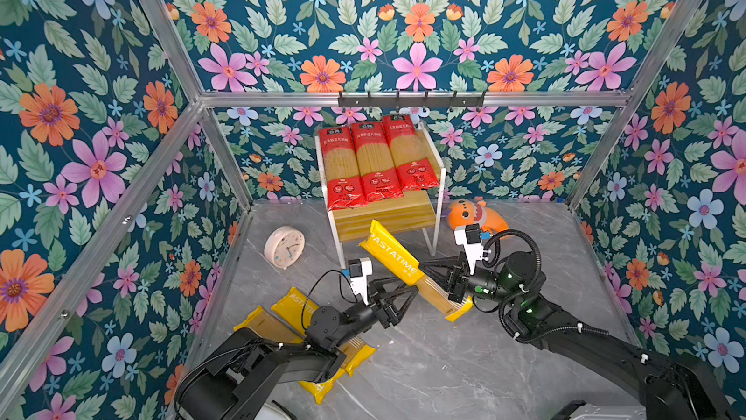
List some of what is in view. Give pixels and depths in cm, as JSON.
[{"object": "pink round alarm clock", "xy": [285, 245], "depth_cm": 101.5}]
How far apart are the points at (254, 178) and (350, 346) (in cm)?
69.0
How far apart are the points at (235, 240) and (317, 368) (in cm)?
73.4
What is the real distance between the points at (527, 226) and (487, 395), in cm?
58.0
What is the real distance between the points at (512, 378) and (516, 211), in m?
0.585
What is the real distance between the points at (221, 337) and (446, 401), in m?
0.614
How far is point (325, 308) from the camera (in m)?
0.648
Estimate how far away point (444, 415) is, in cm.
80.5
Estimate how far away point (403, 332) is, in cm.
92.7
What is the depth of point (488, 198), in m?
1.265
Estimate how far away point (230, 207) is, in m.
1.184
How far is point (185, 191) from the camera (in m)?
0.937
